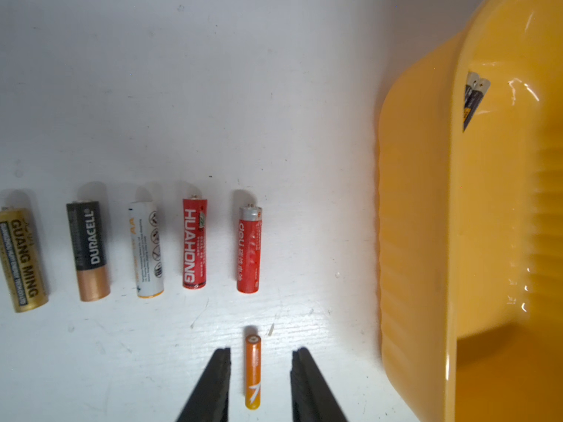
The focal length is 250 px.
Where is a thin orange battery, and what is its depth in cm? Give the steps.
Location: (253, 370)
Endpoints: (253, 334), (253, 409)
Apparent span = 409 - 334 = 75 px
Physical span ≈ 4.5 cm
Distance = focal length * physical span / apparent span = 250 * 4.5 / 75 = 15.0 cm
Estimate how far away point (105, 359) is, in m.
0.144
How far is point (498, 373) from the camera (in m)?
0.191
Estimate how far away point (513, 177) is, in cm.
19.1
